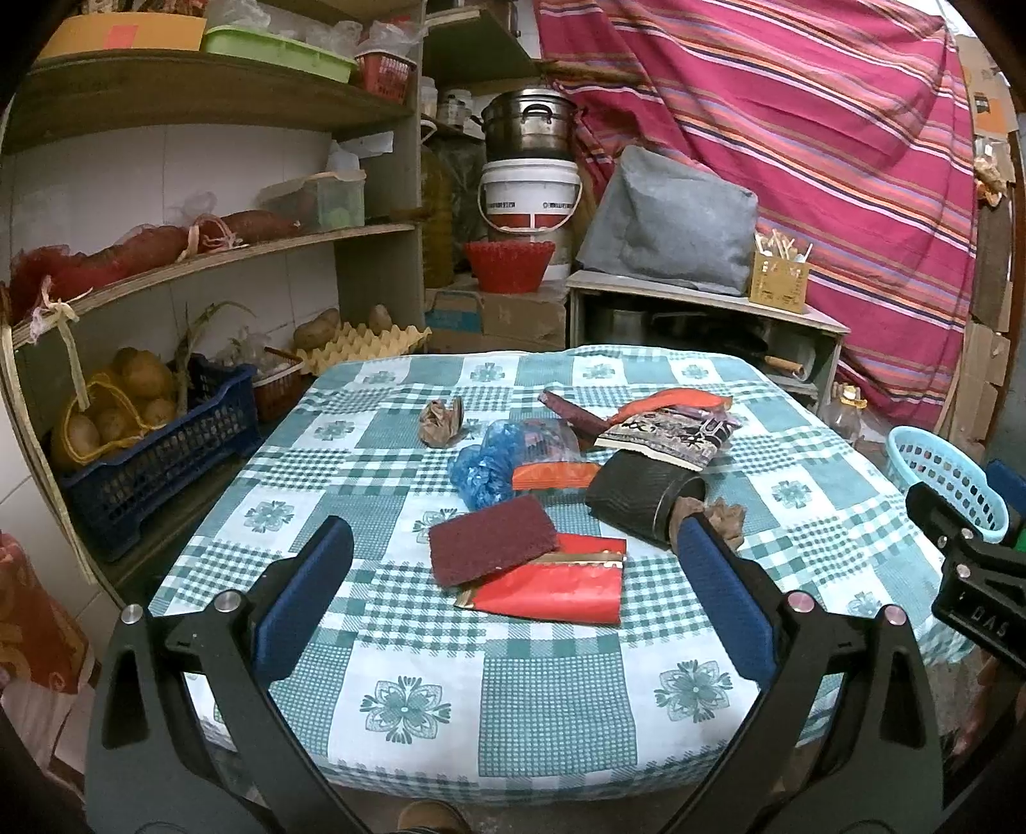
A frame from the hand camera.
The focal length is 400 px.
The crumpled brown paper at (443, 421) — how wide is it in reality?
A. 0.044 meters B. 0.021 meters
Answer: A
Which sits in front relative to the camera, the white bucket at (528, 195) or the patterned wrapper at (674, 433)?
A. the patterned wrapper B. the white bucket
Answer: A
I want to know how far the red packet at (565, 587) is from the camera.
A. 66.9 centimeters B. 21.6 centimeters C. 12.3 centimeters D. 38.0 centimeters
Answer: B
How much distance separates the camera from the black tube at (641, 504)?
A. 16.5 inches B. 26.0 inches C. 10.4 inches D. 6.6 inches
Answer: C
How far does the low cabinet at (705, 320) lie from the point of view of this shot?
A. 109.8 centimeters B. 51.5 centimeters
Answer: A
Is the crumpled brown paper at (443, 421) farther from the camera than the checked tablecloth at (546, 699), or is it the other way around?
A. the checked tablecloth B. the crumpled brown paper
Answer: B
